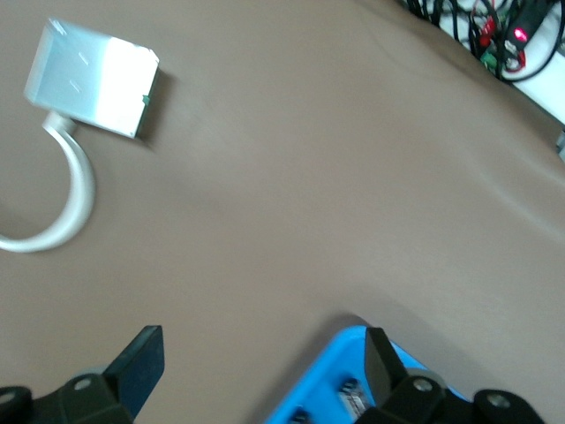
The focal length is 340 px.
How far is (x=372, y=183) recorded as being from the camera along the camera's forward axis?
1.414 ft

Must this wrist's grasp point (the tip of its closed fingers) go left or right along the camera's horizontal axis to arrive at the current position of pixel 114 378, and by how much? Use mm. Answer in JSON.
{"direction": "left", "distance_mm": 47}

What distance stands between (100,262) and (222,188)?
0.603 feet

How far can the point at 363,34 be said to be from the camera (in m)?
0.427

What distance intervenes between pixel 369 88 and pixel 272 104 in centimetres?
12.4

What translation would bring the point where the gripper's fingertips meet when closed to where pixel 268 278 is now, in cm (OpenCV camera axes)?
(-1.1, 1.7, 27.0)

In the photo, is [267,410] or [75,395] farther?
[267,410]

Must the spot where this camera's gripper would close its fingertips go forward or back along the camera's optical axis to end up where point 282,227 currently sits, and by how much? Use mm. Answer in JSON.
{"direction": "forward", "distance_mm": 269}

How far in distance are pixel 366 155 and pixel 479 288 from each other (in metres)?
0.222

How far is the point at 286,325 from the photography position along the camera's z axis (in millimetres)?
435

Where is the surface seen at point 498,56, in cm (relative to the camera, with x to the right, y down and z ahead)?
(26.1, -19.4, 41.5)

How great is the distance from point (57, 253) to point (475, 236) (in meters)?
0.534

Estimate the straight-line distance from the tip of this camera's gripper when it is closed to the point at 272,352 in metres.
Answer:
0.295

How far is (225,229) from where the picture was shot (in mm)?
434

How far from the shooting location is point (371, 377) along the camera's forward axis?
0.138 metres

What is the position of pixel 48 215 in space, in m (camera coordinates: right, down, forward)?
(-0.304, 0.000, 0.436)

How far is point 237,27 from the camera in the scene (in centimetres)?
42.9

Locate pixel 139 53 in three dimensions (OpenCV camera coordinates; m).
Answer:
(-0.168, -0.188, 0.392)

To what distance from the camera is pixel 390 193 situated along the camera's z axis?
1.413ft

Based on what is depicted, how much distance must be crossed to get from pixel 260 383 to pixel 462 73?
1.539 feet

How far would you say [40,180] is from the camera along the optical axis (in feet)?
1.427

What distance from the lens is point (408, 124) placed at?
429 millimetres

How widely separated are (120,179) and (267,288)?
232 millimetres
